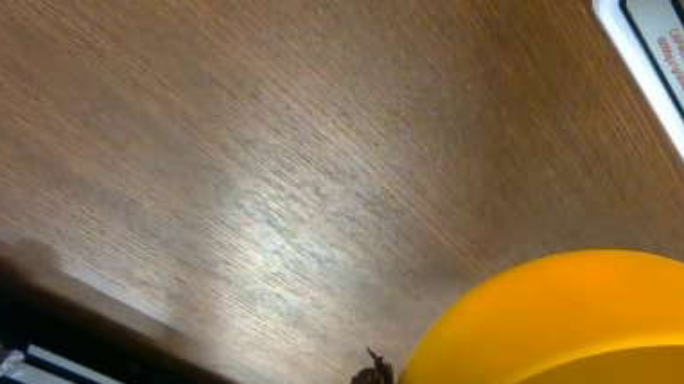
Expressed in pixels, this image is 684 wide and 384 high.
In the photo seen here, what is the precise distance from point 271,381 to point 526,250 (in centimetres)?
15.6

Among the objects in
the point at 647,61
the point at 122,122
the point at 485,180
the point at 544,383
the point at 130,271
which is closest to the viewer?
the point at 544,383

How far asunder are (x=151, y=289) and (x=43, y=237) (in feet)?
0.160

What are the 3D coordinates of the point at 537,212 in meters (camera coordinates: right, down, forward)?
(0.089, 0.009, 0.257)

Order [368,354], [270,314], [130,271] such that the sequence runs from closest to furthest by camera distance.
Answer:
1. [130,271]
2. [270,314]
3. [368,354]

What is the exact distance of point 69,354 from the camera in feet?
0.902

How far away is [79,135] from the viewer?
22.3 centimetres

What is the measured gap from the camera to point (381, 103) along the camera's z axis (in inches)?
8.64

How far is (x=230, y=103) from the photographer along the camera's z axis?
217 mm

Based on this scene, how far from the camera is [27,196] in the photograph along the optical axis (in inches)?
9.40

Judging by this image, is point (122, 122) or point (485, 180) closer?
point (122, 122)

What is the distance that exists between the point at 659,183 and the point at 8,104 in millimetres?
262

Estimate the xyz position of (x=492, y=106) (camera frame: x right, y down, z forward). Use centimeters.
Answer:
(5.9, -3.3, 22.2)

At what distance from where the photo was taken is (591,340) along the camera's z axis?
69mm

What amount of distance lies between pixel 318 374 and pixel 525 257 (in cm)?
13.1

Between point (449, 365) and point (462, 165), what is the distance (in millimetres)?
168

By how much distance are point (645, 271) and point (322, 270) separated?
0.202 m

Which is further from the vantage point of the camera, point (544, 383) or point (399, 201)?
point (399, 201)

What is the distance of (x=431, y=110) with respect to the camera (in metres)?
0.222

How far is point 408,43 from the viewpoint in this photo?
20.5 centimetres

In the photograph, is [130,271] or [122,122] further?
[130,271]

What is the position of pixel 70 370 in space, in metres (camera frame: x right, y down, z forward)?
(-0.121, 0.081, 0.278)

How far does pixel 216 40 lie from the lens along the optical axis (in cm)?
20.2
